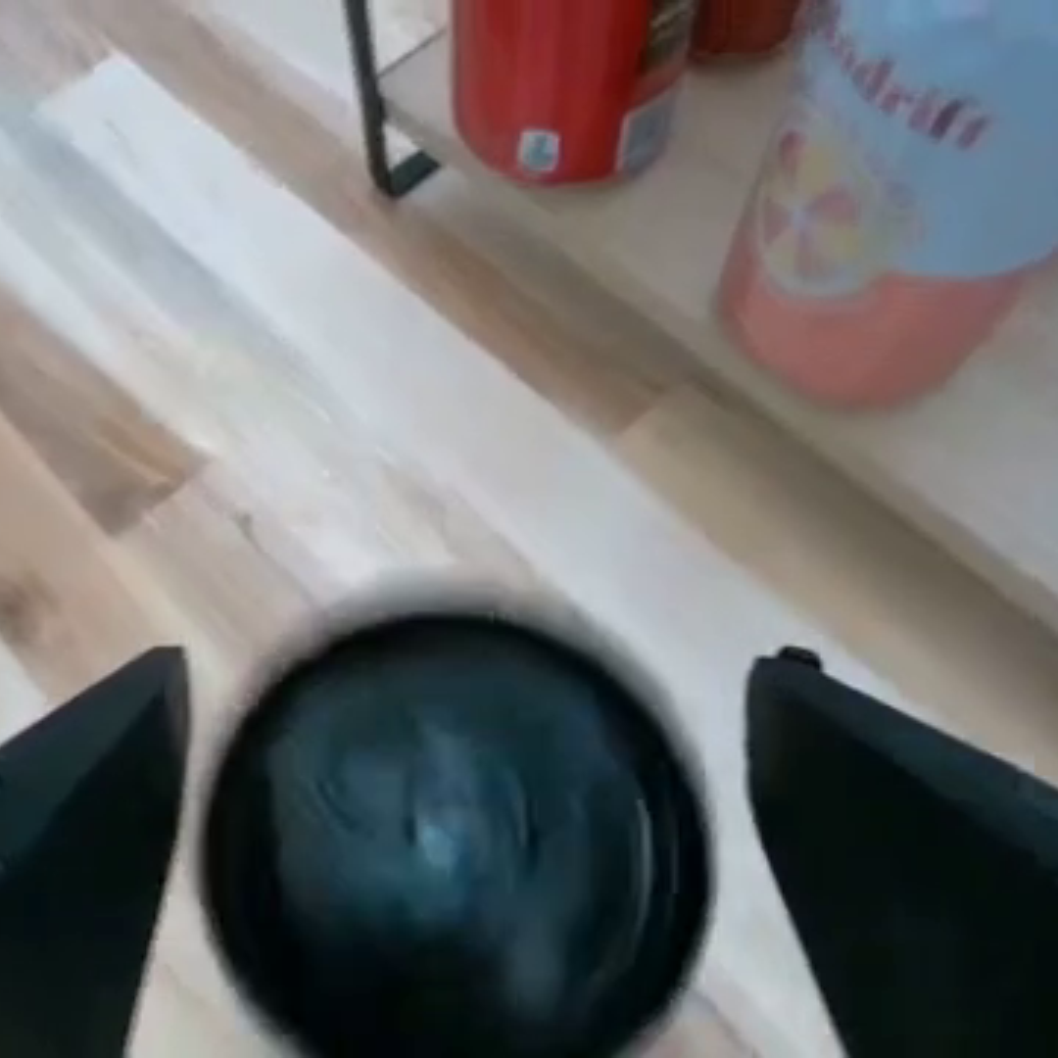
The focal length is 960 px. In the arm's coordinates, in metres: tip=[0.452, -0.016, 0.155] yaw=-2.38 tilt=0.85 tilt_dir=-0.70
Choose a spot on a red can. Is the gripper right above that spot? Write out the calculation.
Red can: pixel (568, 63)
Going straight down, the gripper lands at: (505, 884)
Offset right in the picture ≈ 0.028 m
Offset up in the picture ≈ 0.180 m
Picture right, in the arm's axes = (cos(yaw), sin(yaw)) = (cos(-2.38), sin(-2.38)) = (-0.724, -0.690)
Picture up, in the arm's axes = (-sin(yaw), cos(yaw)) = (0.690, -0.724)
Move = offset right · picture right + offset up · picture up = 0.028 · (-0.724, -0.690) + 0.180 · (0.690, -0.724) = (0.104, -0.150) m
Goal = tip + move = (0.452, -0.016) + (0.104, -0.150) = (0.556, -0.166) m
Length of the move = √(0.104² + (-0.150)²) = 0.183 m
Lined up (within 0.02 m)? 0.183 ≥ 0.02, so no
